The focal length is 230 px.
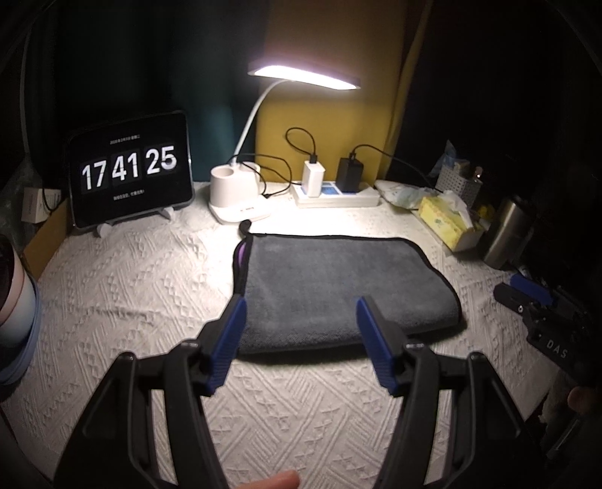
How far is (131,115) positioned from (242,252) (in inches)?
14.26

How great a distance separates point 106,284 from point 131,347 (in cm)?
11.2

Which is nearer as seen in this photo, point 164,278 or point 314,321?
point 314,321

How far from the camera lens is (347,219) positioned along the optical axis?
0.437 metres

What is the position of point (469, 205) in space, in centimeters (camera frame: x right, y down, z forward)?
(46.3, -10.2, 49.7)

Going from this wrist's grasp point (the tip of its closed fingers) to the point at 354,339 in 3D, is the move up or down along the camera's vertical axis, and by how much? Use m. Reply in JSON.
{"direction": "down", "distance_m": 0.067}

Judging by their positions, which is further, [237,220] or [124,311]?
[237,220]

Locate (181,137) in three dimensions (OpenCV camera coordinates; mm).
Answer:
(-217, -194, 353)

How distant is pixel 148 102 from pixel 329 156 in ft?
1.300

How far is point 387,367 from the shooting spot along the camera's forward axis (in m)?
0.066

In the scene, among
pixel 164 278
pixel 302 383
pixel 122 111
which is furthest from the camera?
pixel 122 111

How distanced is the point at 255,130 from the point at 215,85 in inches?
5.04

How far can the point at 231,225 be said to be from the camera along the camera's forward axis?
0.370 m

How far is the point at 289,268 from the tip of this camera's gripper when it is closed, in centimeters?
17.8

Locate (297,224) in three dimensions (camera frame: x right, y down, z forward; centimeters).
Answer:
(-0.4, -3.3, 40.2)

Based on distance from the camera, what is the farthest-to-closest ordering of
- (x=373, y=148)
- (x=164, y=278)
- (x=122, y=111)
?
1. (x=373, y=148)
2. (x=122, y=111)
3. (x=164, y=278)

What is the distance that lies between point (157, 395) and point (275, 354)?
13.2cm

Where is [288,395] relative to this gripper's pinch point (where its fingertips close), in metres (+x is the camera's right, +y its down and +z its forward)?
(-0.010, 0.111, 0.056)

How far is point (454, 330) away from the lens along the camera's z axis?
10.14 inches

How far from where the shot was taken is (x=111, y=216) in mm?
308

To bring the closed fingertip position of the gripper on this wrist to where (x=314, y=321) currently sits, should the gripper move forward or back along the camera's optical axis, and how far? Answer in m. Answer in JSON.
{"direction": "forward", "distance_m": 0.105}

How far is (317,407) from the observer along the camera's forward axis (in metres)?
0.179

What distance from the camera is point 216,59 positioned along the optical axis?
285 mm

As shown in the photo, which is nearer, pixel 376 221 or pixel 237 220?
pixel 237 220

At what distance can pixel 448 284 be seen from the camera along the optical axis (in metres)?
0.286

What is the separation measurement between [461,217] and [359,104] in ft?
0.955

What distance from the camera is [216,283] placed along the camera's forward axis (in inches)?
10.89
